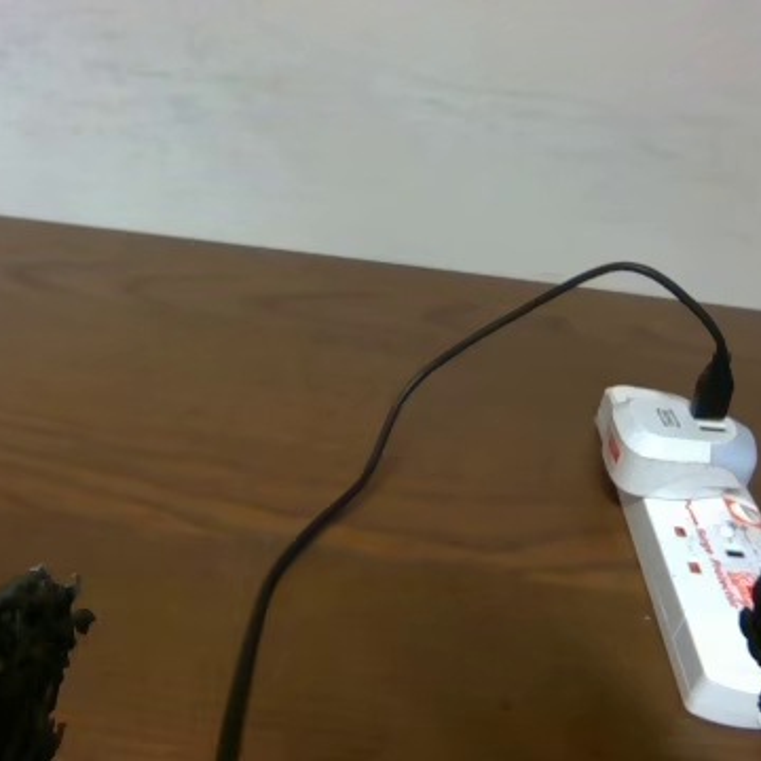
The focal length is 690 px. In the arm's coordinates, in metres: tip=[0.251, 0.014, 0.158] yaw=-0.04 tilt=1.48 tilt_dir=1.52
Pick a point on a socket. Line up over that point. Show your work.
Socket: at (698, 571)
Spot straight below the gripper: below the image
Gap right in the image ~ 0.144 m
Gap up in the image ~ 0.151 m
Image right, in the arm's axes = (cos(yaw), sin(yaw)) = (cos(-0.04), sin(-0.04)) = (0.999, -0.040)
Image up, in the arm's axes = (-sin(yaw), cos(yaw)) = (0.040, 0.999)
Move = gap right * image right + gap up * image up = 0.144 * (0.999, -0.040) + 0.151 * (0.040, 0.999) = (0.150, 0.145) m
Goal = tip + move = (0.251, 0.014) + (0.150, 0.145) = (0.401, 0.159) m
Distance to move = sqrt(0.150**2 + 0.145**2) = 0.209 m
Lined up before moving (within 0.02 m)? 0.209 >= 0.02, so no
